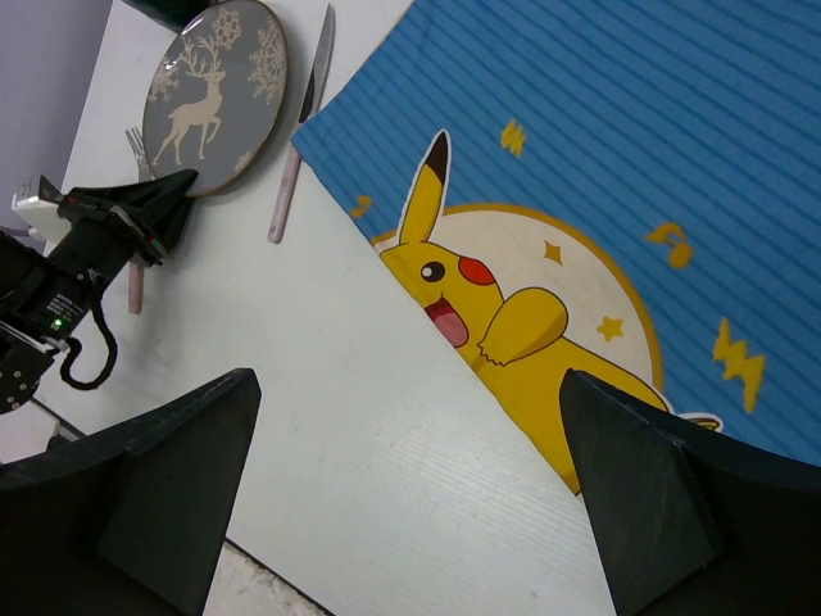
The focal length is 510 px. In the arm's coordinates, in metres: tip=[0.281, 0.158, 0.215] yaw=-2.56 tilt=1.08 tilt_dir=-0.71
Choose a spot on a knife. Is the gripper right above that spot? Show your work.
Knife: pixel (326, 39)
Going straight down, the gripper lands at: (561, 382)
Error right in the picture ≈ -0.198 m
Error up in the picture ≈ 0.324 m
Picture right, in the arm's axes = (cos(yaw), sin(yaw)) = (cos(-2.56), sin(-2.56)) = (-0.836, -0.549)
Picture up, in the arm's axes = (-sin(yaw), cos(yaw)) = (0.549, -0.836)
Move = error right × picture right + error up × picture up = -0.198 × (-0.836, -0.549) + 0.324 × (0.549, -0.836) = (0.343, -0.162) m
Goal = tip + move = (0.281, 0.158) + (0.343, -0.162) = (0.624, -0.004) m
Length of the move = √(0.343² + (-0.162)²) = 0.379 m
Lined up (within 0.02 m)? 0.379 ≥ 0.02, so no
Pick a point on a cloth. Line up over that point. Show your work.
Cloth: pixel (592, 170)
Going straight down, the gripper lands at: (561, 382)
Error right in the picture ≈ 0.028 m
Error up in the picture ≈ 0.142 m
Picture right, in the arm's axes = (cos(yaw), sin(yaw)) = (cos(-2.56), sin(-2.56)) = (-0.836, -0.549)
Picture up, in the arm's axes = (-sin(yaw), cos(yaw)) = (0.549, -0.836)
Move = error right × picture right + error up × picture up = 0.028 × (-0.836, -0.549) + 0.142 × (0.549, -0.836) = (0.055, -0.134) m
Goal = tip + move = (0.281, 0.158) + (0.055, -0.134) = (0.336, 0.024) m
Length of the move = √(0.055² + (-0.134)²) = 0.145 m
Lined up before moving (within 0.02 m)? 0.145 ≥ 0.02, so no
